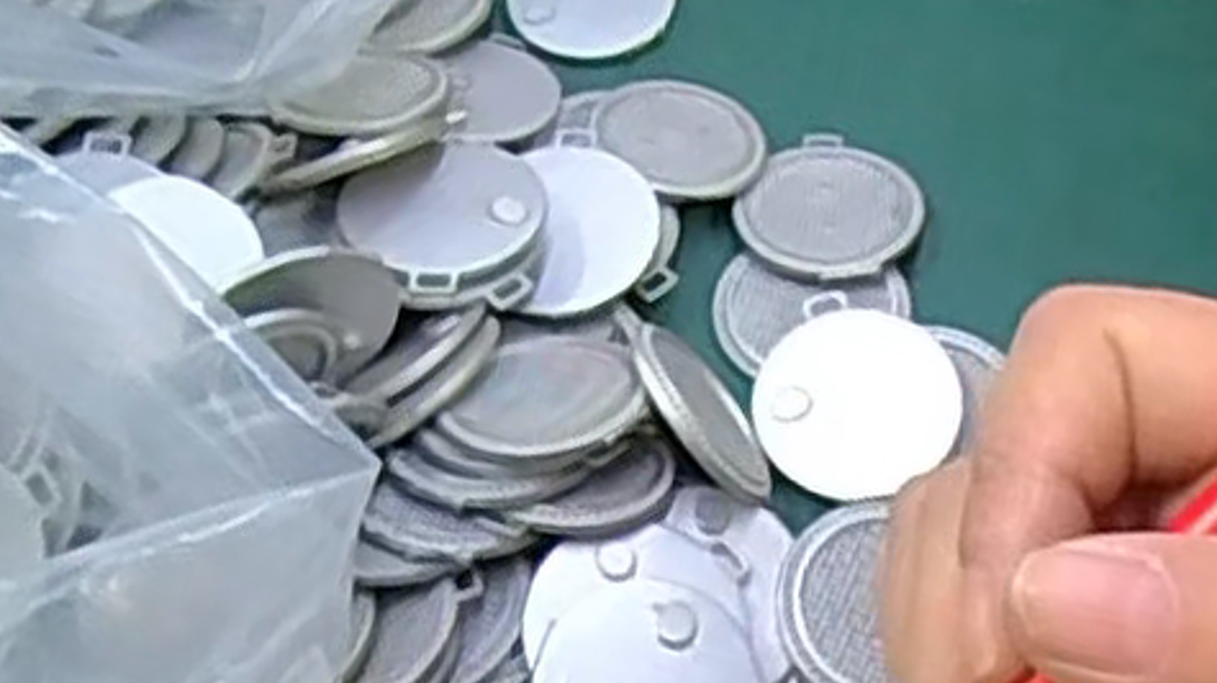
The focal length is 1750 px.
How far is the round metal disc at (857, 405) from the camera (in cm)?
35.3
